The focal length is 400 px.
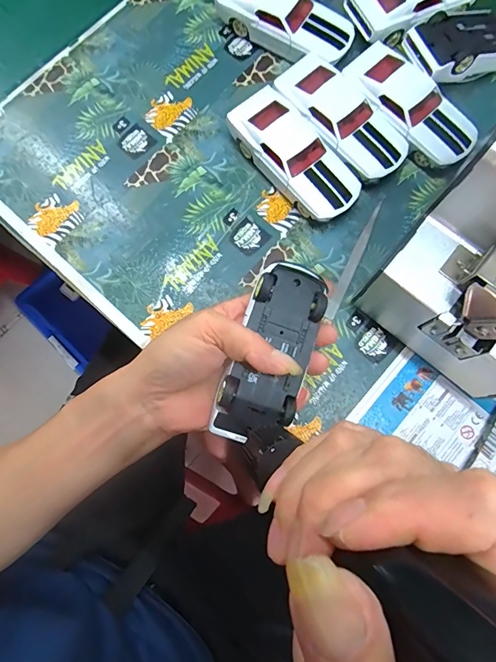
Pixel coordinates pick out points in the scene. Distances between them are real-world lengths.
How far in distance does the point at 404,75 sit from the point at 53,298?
3.176 feet

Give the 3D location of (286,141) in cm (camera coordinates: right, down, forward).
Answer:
(3.2, -15.7, 33.3)

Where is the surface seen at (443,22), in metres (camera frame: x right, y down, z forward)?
(0.170, -0.268, 0.348)

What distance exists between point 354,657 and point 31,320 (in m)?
1.113

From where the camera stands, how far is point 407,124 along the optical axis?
0.346 m

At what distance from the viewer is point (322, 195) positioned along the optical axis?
1.102ft

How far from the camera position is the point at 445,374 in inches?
12.57

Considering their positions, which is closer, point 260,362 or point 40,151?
point 260,362

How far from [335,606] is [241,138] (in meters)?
0.353

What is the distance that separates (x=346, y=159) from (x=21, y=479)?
1.170 ft

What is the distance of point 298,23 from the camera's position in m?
0.364

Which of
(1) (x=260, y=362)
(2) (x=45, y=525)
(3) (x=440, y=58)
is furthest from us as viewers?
(3) (x=440, y=58)

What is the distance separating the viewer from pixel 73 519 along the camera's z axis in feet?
1.422

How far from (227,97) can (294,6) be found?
0.095m

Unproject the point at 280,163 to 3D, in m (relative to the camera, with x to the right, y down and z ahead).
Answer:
(0.027, -0.140, 0.333)

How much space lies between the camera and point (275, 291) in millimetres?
280

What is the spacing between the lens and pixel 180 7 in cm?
39.8

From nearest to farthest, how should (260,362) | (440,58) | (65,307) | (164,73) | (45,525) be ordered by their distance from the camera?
(260,362)
(45,525)
(440,58)
(164,73)
(65,307)

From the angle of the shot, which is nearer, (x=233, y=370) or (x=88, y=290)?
(x=233, y=370)

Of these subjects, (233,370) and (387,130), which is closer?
(233,370)

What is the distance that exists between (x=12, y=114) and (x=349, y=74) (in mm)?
312

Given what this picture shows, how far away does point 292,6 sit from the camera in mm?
357

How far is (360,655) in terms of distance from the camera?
8.7cm
